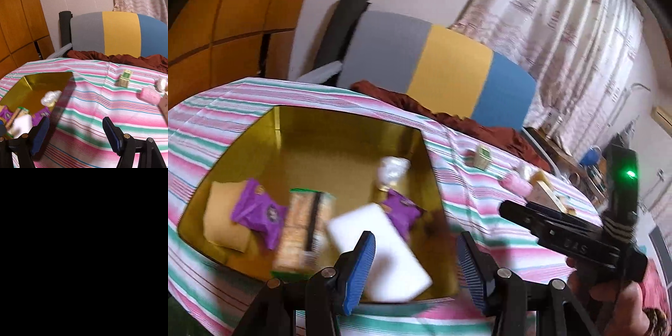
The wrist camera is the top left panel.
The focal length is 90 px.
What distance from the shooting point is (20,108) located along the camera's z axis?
22.0cm

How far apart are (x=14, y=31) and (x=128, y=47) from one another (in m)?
1.216

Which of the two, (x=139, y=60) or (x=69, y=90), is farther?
(x=139, y=60)

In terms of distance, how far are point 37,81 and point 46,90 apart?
8.5 centimetres

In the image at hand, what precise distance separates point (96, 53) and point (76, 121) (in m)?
0.444

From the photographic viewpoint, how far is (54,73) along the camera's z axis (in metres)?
0.308

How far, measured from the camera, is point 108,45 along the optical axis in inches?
32.43

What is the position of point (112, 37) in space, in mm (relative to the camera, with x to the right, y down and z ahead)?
(291, -463, 766)

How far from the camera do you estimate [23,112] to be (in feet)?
0.696

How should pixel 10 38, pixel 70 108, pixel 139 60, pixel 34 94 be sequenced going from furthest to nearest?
pixel 10 38 → pixel 139 60 → pixel 34 94 → pixel 70 108

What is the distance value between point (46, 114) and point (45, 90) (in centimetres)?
15.0

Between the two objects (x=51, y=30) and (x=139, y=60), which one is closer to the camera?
(x=139, y=60)

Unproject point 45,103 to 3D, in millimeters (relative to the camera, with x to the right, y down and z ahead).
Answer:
(-102, 52, 217)

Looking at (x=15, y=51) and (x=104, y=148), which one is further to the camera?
(x=15, y=51)

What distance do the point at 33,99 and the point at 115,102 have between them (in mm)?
281

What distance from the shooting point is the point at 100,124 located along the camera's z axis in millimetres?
188

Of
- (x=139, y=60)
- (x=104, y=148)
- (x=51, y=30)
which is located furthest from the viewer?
(x=51, y=30)

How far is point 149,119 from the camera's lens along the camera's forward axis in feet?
0.556

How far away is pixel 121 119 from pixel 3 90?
25.41 inches

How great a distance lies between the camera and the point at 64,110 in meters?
0.228

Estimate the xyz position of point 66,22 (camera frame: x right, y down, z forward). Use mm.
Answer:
(-190, -784, 917)

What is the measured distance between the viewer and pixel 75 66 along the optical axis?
42.2cm

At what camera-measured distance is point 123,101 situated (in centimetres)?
23.0
